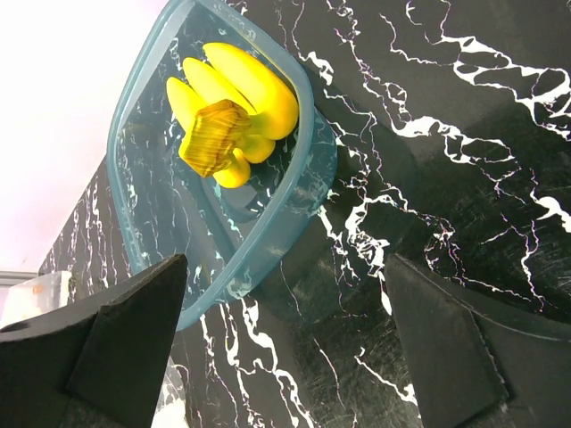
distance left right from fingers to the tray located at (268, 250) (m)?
left: 0.014 m
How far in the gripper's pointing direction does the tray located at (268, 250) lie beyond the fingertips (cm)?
~6.8 cm
